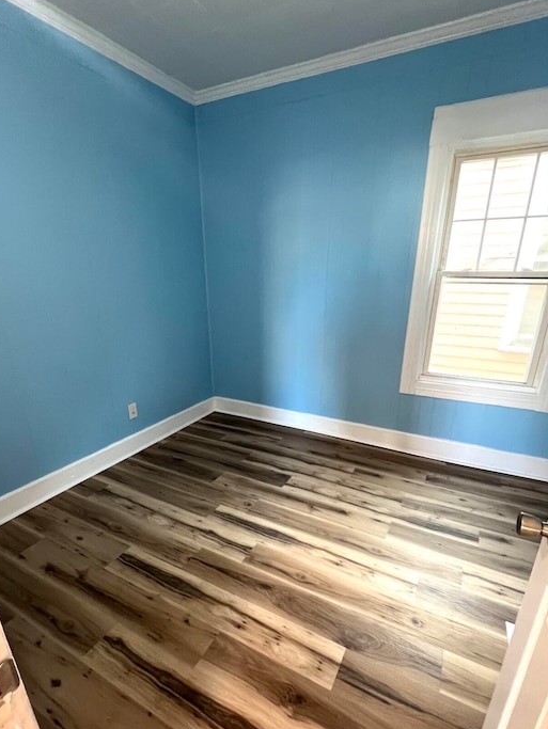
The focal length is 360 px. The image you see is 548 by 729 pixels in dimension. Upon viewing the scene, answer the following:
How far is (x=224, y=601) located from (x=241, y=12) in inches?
117

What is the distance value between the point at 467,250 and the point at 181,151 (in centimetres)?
226

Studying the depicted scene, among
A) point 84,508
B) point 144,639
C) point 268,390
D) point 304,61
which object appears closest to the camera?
point 144,639

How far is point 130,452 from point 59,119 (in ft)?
7.06

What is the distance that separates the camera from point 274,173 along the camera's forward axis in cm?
294

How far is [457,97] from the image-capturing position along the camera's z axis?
2.29m

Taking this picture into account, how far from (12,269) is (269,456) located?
1992 mm

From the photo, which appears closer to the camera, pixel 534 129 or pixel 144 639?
pixel 144 639

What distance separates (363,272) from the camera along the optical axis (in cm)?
273

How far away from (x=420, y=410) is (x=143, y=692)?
233cm

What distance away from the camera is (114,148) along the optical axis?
253 cm

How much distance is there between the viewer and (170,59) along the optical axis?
2.60 metres

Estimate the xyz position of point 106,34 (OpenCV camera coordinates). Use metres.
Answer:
(-0.98, -1.90, 2.35)

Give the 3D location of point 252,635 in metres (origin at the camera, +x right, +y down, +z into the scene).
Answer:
(-0.09, 1.08, 1.34)

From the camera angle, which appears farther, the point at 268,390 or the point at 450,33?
the point at 268,390

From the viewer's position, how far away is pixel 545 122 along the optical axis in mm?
2108

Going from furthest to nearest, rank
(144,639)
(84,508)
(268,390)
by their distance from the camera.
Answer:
(268,390)
(84,508)
(144,639)

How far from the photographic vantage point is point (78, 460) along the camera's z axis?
2434 mm

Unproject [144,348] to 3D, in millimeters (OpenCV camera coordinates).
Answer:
(-1009, -102, 2872)

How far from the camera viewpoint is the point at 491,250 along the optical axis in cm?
240

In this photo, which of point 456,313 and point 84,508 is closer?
point 84,508

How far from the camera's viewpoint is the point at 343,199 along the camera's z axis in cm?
272

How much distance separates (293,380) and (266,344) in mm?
403
